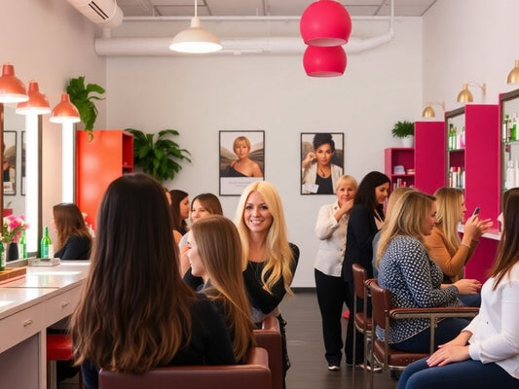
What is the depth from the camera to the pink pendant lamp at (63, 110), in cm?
606.8
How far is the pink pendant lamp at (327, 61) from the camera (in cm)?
466.0
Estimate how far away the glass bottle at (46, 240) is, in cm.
588.7
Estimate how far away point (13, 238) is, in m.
5.453
